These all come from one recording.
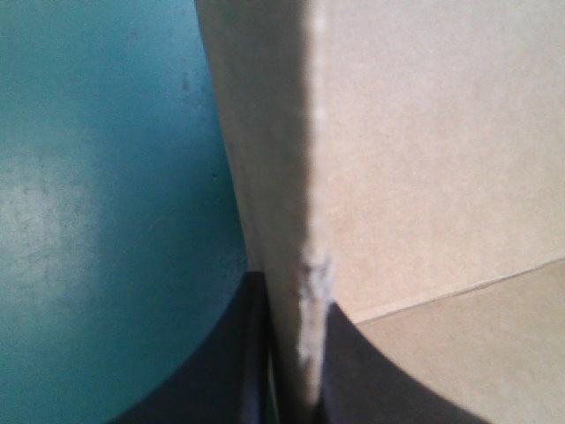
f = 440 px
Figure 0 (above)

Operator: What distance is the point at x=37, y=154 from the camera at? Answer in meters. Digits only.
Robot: 0.217
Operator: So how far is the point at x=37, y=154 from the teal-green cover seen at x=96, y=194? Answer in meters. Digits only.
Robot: 0.033
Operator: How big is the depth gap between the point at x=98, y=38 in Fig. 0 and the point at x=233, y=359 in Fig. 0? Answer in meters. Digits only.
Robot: 0.139
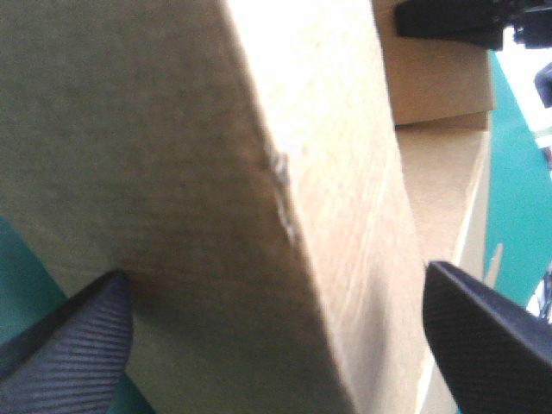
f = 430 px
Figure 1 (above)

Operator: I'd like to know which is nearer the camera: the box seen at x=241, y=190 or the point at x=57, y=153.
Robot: box seen at x=241, y=190
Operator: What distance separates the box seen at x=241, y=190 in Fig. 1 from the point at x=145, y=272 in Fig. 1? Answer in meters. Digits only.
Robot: 0.050
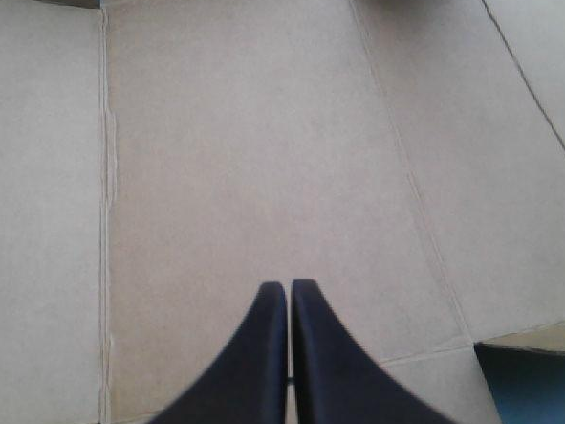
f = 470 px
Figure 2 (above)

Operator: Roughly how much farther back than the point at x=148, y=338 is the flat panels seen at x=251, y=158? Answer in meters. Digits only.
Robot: 0.052
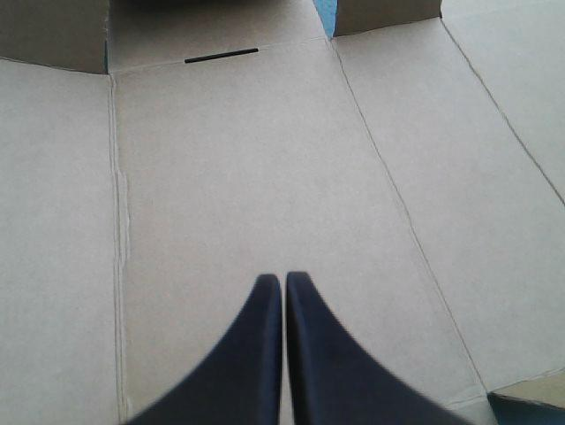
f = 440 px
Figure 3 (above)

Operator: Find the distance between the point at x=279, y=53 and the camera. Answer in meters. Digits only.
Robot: 0.363
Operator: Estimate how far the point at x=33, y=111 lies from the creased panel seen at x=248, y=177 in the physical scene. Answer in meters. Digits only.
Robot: 0.174
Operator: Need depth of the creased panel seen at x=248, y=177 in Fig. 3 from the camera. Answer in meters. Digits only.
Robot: 0.301
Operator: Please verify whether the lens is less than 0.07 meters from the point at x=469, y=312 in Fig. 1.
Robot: No
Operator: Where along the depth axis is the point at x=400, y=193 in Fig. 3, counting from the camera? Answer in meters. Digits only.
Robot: 0.293
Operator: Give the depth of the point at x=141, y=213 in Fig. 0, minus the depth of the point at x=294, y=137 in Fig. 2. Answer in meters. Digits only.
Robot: -0.116
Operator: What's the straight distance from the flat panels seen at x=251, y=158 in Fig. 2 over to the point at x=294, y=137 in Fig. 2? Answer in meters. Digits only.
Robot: 0.036
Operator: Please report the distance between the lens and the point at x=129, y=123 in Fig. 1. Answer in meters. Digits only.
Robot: 0.085
